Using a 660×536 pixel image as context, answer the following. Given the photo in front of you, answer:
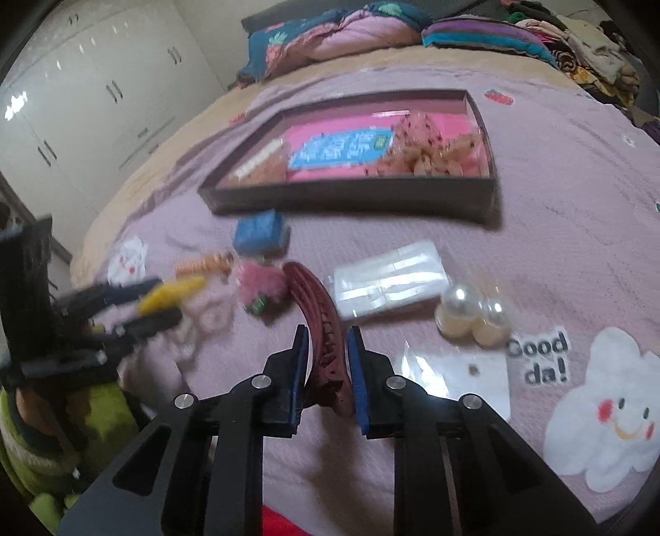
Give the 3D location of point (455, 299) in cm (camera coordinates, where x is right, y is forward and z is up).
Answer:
(6.5, 11.7, -1.4)

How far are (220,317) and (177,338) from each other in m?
0.048

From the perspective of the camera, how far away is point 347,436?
11.4 centimetres

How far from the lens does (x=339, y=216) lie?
0.679 ft

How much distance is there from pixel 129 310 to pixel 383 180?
278mm

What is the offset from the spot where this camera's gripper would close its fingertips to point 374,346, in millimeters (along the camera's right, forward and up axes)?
(26, 11, -7)

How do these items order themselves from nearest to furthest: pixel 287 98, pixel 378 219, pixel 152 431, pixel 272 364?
1. pixel 152 431
2. pixel 272 364
3. pixel 378 219
4. pixel 287 98

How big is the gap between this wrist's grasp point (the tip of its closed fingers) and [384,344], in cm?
3.4

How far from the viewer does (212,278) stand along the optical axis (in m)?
0.221

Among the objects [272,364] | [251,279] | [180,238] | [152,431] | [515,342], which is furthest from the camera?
[180,238]

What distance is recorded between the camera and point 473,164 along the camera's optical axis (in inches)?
7.18

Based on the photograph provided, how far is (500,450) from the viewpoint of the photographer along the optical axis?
4.6 cm

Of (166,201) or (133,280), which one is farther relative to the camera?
(166,201)

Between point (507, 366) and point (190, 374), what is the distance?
21.3 centimetres

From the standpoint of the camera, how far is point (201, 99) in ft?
6.530

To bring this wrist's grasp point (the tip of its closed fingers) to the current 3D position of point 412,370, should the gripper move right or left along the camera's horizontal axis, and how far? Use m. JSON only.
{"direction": "right", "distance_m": 0.044}

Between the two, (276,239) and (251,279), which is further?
(276,239)

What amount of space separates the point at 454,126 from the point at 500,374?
0.286 m

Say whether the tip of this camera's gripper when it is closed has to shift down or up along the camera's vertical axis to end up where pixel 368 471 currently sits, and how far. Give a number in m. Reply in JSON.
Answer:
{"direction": "down", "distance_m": 0.070}

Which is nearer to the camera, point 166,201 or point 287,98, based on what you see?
point 166,201

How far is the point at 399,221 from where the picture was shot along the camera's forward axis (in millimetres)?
184

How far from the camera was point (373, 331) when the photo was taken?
0.146 m

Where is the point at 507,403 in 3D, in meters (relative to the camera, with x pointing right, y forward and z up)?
(0.089, 0.089, -0.065)

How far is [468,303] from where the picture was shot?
0.115 meters

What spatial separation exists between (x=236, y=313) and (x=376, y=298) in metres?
0.107

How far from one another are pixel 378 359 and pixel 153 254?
1.118 ft

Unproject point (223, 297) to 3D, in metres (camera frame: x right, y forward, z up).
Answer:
(-0.088, 0.201, -0.022)
